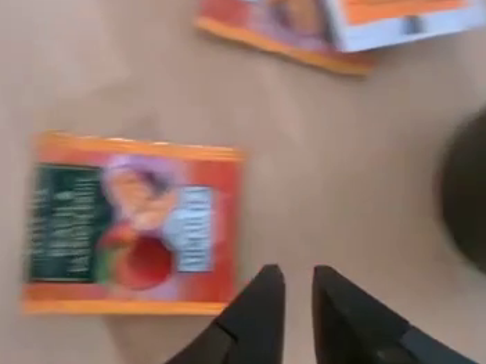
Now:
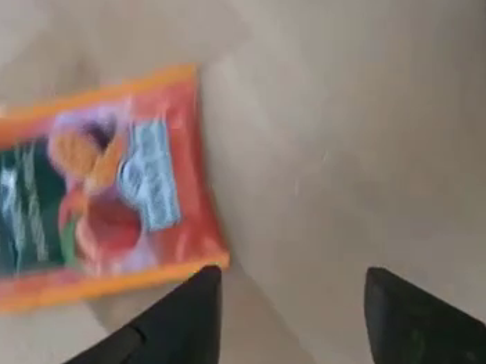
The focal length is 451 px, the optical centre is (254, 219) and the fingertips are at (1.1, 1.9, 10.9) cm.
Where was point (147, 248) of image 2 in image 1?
[174, 284]
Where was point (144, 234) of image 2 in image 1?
[174, 273]
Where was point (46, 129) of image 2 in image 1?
[109, 162]
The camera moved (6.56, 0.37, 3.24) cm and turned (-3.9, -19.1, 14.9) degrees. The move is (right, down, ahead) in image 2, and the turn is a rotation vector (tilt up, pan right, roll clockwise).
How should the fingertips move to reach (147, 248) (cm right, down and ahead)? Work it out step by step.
Same point in image 1: (174, 284)
Lens distortion: small
Corrected for the turn = (174, 284) rotated by (3.9, 19.1, -14.9) degrees = (340, 252)
Parallax in x = 340 - 147 = 193 px
Pixels from centre = 340 - 254 = 86 px
Depth = (focal length * move right - pixels from centre * move ahead) / parallax = (451 * 6.56 - 86 * 3.24) / 193 = (2958.56 - 278.64) / 193 = 2679.92 / 193 = 13.9 cm
Right of the camera = (x - centre x) * depth / focal length = (147 - 254) * 13.9 / 451 = -3.3 cm
Down from the camera = (y - centre y) * depth / focal length = (248 - 219) * 13.9 / 451 = 0.9 cm
Offset = (right, down, depth) - fingertips = (-3.3, 0.9, 13.9) - (1.1, 1.9, 10.9) = (-4.4, -1.0, 3.0) cm
Would closing now pinch that exact spot? no
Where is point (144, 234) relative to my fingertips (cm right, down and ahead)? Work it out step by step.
Same point in image 1: (174, 273)
Lens distortion: small
Corrected for the turn = (174, 273) rotated by (3.9, 19.1, -14.9) degrees = (337, 241)
Parallax in x = 337 - 144 = 193 px
Pixels from centre = 337 - 254 = 83 px
Depth = (focal length * move right - pixels from centre * move ahead) / parallax = (451 * 6.56 - 83 * 3.24) / 193 = (2958.56 - 268.92) / 193 = 2689.64 / 193 = 13.9 cm
Right of the camera = (x - centre x) * depth / focal length = (144 - 254) * 13.9 / 451 = -3.4 cm
Down from the camera = (y - centre y) * depth / focal length = (234 - 219) * 13.9 / 451 = 0.5 cm
Offset = (right, down, depth) - fingertips = (-3.4, 0.5, 13.9) - (1.1, 1.9, 10.9) = (-4.5, -1.4, 3.0) cm
Would closing now pinch that exact spot? no
